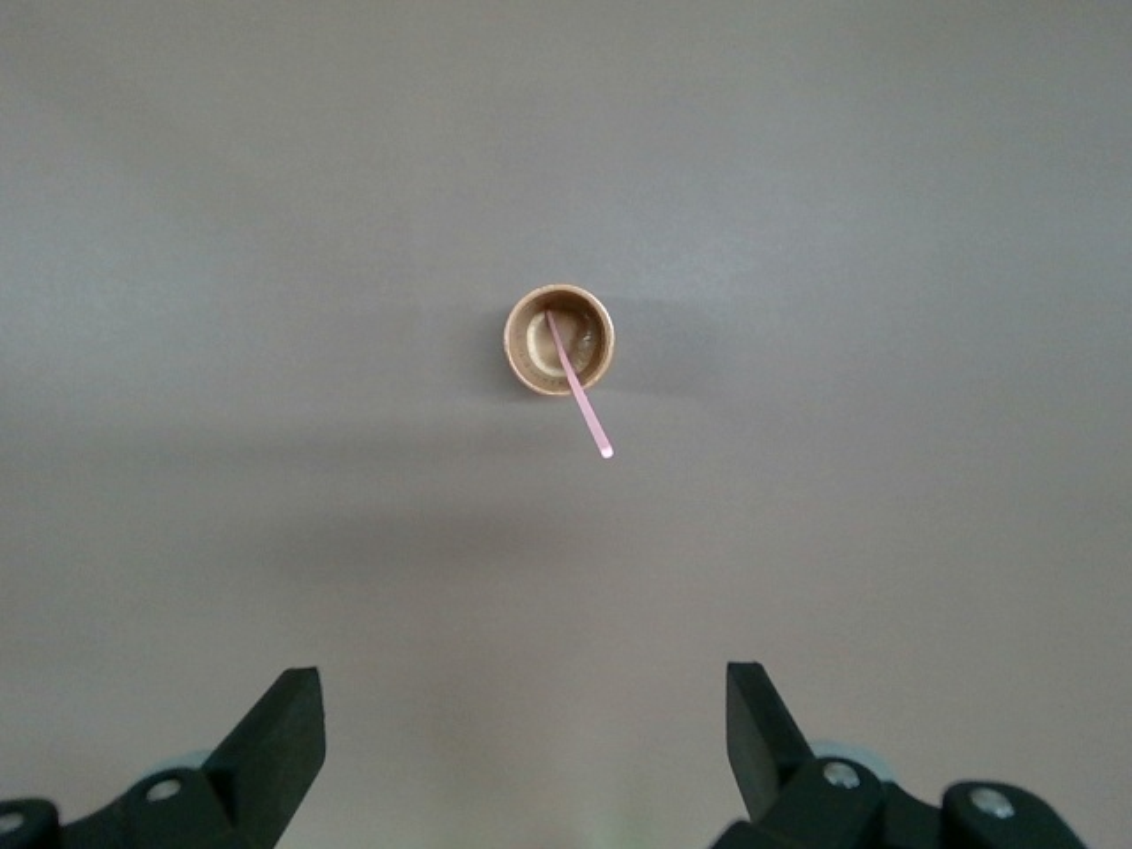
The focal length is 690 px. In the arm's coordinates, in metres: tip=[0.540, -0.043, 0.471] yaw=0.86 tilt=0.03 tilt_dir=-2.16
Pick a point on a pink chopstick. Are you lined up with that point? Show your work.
Pink chopstick: pixel (572, 379)
Where the gripper would land: (568, 430)
Offset right in the image ≈ 0.005 m
Offset up in the image ≈ 0.052 m
Image right, in the arm's axes = (cos(yaw), sin(yaw)) = (cos(0.86), sin(0.86)) = (0.652, 0.758)
Image up, in the arm's axes = (-sin(yaw), cos(yaw)) = (-0.758, 0.652)
Move = offset right × image right + offset up × image up = 0.005 × (0.652, 0.758) + 0.052 × (-0.758, 0.652) = (-0.036, 0.038) m
Target = tip + move = (0.540, -0.043) + (-0.036, 0.038) = (0.504, -0.005) m
Length of the move = √((-0.036)² + 0.038²) = 0.052 m
Lined up (within 0.02 m)? 0.052 ≥ 0.02, so no
